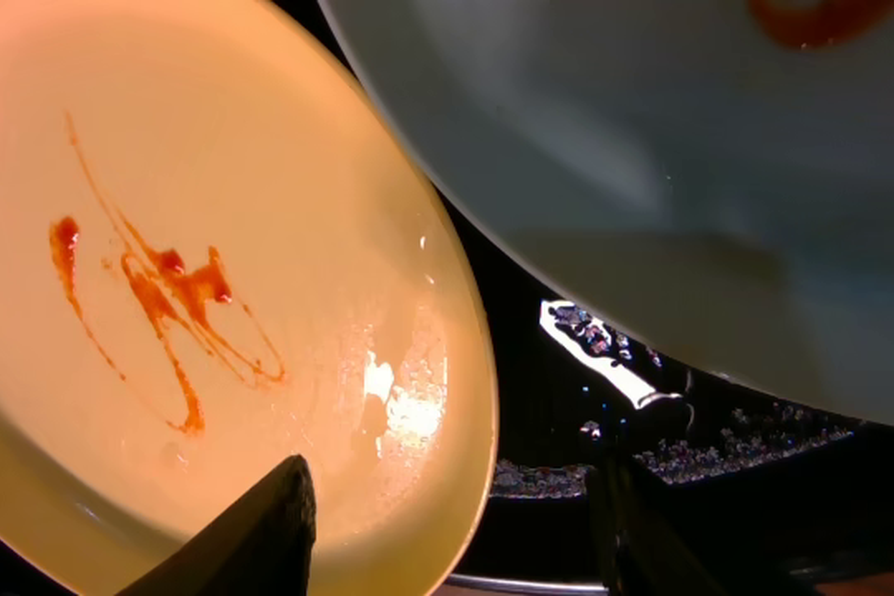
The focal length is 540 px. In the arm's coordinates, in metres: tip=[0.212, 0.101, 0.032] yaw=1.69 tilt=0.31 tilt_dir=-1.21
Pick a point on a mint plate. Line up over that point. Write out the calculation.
Mint plate: at (709, 197)
Spot straight below the gripper: (472, 406)
Gap right in the image ≈ 0.038 m
Gap up in the image ≈ 0.047 m
Image right, in the arm's axes = (cos(yaw), sin(yaw)) = (cos(1.69), sin(1.69)) = (-0.119, 0.993)
Image up, in the arm's axes = (-sin(yaw), cos(yaw)) = (-0.993, -0.119)
Move = gap right × image right + gap up × image up = 0.038 × (-0.119, 0.993) + 0.047 × (-0.993, -0.119) = (-0.051, 0.032) m
New position = tip + move = (0.212, 0.101) + (-0.051, 0.032) = (0.161, 0.133) m
Distance to move = √((-0.051)² + 0.032²) = 0.060 m
Already lined up (within 0.02 m)? 0.060 ≥ 0.02, so no
